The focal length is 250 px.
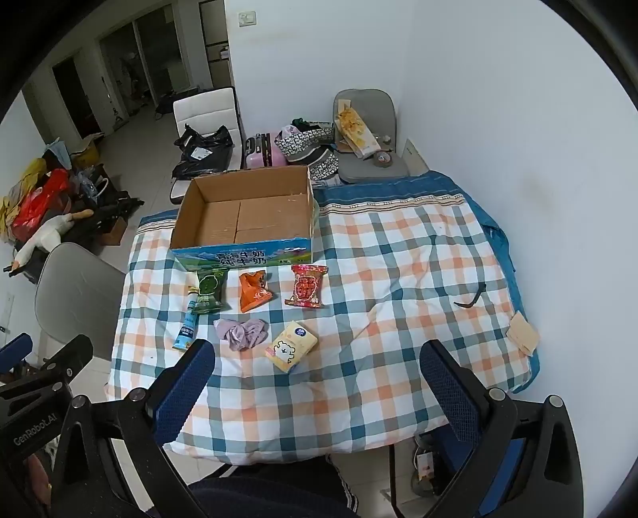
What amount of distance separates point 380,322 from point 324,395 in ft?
0.638

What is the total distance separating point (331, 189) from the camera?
71.0 centimetres

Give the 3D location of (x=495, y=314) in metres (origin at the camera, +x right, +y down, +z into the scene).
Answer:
(0.463, 0.117, 0.514)

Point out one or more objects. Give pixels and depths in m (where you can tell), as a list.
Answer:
- blue tube (186,329): 0.479 m
- yellow tissue pack (291,346): 0.486 m
- checked quilt (379,279): 0.561 m
- green packet (209,291): 0.520 m
- red packet (306,286): 0.548 m
- grey chair (76,287)

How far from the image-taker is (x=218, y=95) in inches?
39.52

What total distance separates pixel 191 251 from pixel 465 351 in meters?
0.666

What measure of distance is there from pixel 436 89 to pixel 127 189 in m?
2.617

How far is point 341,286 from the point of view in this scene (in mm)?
555

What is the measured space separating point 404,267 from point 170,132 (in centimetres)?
313.4

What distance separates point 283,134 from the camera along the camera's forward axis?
116.7 cm

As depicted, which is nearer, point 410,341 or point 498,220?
point 410,341

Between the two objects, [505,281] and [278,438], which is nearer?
[278,438]

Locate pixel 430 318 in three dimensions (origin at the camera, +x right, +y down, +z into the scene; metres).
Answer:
(0.258, 0.112, 0.516)

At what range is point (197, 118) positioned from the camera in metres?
1.081

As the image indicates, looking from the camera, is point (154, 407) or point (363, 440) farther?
point (363, 440)

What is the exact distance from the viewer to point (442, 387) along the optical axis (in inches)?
3.47

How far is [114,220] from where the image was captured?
1454 millimetres

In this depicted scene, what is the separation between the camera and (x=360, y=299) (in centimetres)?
53.9
